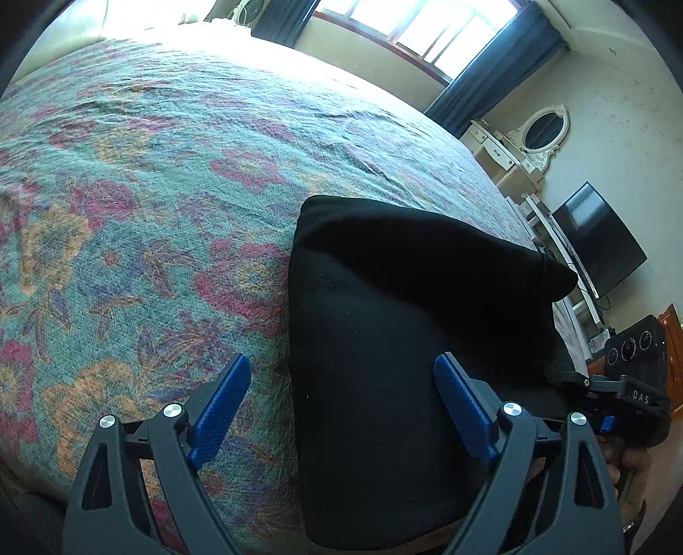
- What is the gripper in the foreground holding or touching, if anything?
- Apparently a piece of black fabric.
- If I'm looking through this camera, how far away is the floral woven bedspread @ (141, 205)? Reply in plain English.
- The floral woven bedspread @ (141, 205) lies at roughly 6.1in from the camera.
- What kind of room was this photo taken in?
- A bedroom.
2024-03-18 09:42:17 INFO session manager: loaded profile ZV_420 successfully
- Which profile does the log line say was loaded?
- ZV_420
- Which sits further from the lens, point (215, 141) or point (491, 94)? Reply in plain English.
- Comparing point (491, 94) with point (215, 141), the object at greater depth is point (491, 94).
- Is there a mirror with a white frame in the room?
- Yes, an oval one.
